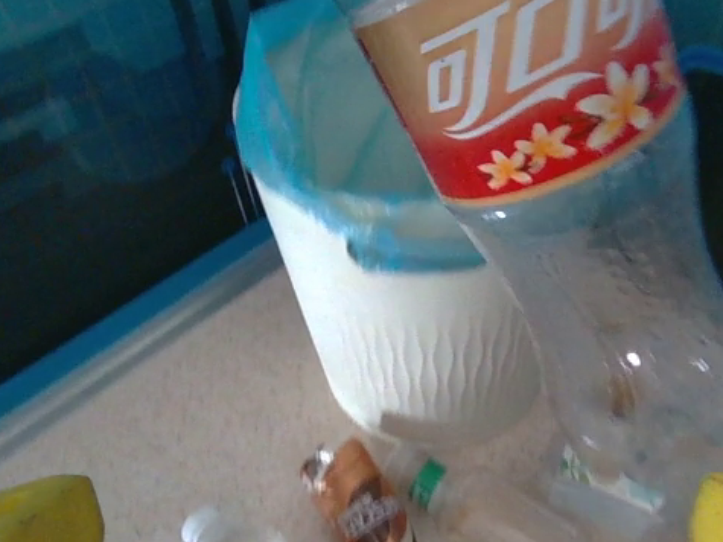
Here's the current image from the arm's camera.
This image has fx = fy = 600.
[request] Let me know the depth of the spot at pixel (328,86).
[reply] 48.8 centimeters
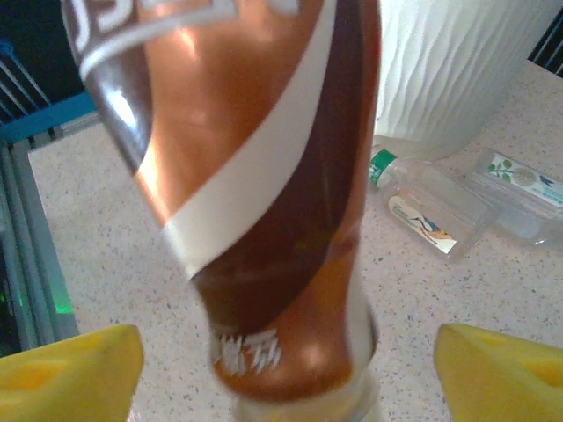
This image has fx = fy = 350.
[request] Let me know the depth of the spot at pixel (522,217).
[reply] 33.4 centimeters
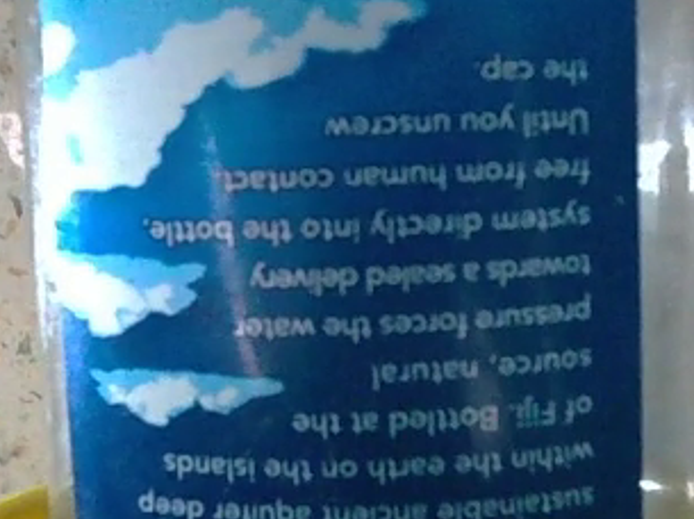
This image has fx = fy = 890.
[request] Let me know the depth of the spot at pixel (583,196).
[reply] 6.0 centimeters
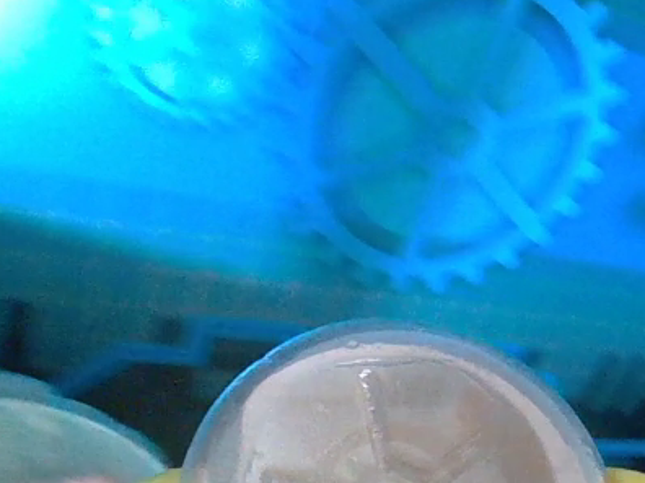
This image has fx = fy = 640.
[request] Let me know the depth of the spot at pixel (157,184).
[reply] 46.4 centimeters
